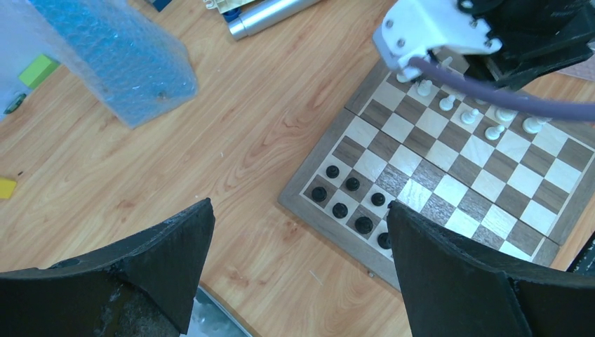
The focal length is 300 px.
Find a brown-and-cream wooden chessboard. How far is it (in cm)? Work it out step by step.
Pixel: (504, 189)
Opposite edges: (344, 107), (557, 250)
Size in pixels = √((557 - 344)² + (250 - 107)²) = 257 px
Physical size ≈ 28.7 cm
Distance = focal length × physical size / size in pixels = 300 × 28.7 / 257 = 33.5 cm
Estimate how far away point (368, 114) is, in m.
0.378
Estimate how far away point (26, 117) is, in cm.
44.4
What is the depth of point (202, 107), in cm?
42.6
